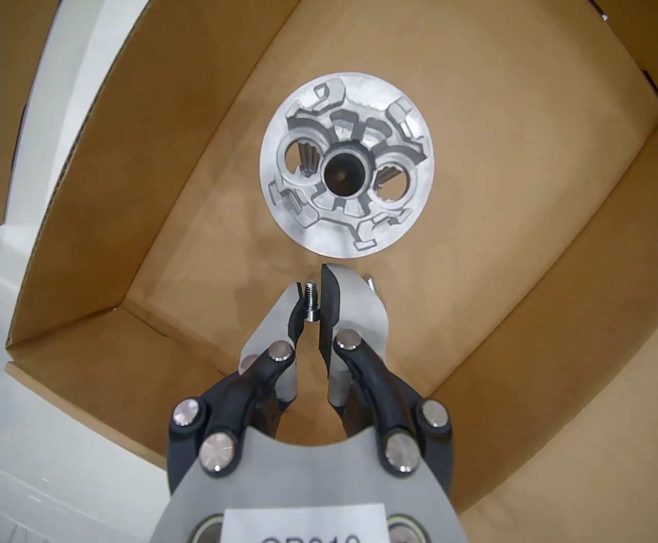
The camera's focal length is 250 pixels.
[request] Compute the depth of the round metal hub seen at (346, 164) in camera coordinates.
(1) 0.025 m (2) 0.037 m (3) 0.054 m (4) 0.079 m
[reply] (4) 0.079 m
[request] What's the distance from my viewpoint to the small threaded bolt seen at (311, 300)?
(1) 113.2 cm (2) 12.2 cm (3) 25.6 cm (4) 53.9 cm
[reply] (2) 12.2 cm
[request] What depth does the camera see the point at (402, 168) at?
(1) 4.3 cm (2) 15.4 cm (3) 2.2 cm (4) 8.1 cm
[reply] (4) 8.1 cm
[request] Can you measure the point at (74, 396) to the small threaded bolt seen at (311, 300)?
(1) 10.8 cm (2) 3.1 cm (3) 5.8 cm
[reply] (1) 10.8 cm
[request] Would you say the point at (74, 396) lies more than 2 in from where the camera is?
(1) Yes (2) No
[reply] (1) Yes
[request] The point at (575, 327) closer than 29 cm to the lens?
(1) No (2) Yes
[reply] (2) Yes
